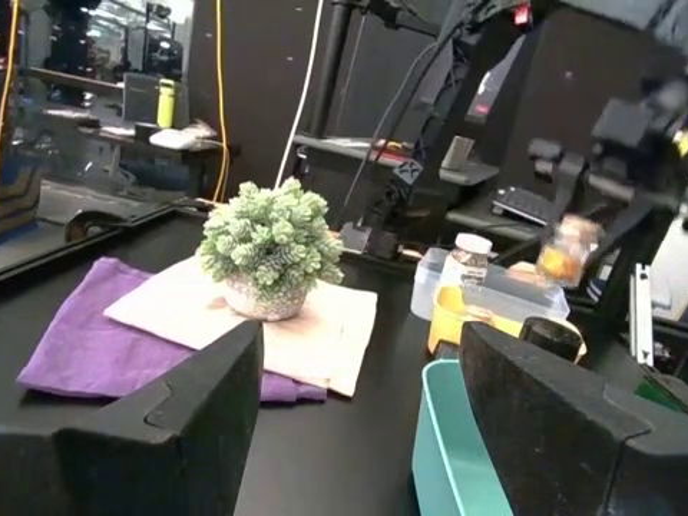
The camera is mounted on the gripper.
In three-dimensional space, how far apart are point (572,79) and point (548,300) in centimeters? Roughly is fine.
=> 190
If I'm looking through this camera, how far away is point (548,300) in centimeters? Roughly is fine.
=> 62
Depth to point (572,79), please. [centimeters] Roughly is fine.
=> 215
Tell which is farther away: point (347,367) or point (575,53).
=> point (575,53)
What's the as-the-crow-flies distance from point (347,367) to point (558,85) in centimeters? Roughly is fine.
=> 215
Could you estimate how far point (515,422) is from the camera in centimeters? Roughly is fine.
=> 8
Depth check: is point (558,85) in front of point (336,457) from the camera's point of view? Reply YES or NO.
=> NO
Report the point-to-point distance between point (336,457) and point (515,422). [centimeters] Roughly is fine.
=> 28
